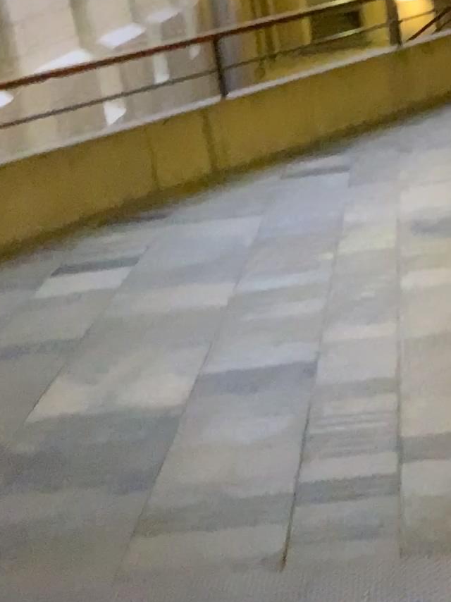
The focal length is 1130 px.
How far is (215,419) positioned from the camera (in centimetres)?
387

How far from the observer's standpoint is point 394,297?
4.60m

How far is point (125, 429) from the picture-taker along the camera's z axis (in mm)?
3921

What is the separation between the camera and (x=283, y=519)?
3.14 metres

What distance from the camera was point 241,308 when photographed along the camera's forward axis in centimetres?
482

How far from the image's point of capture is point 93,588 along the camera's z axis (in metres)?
2.94

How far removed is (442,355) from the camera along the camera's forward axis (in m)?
4.00
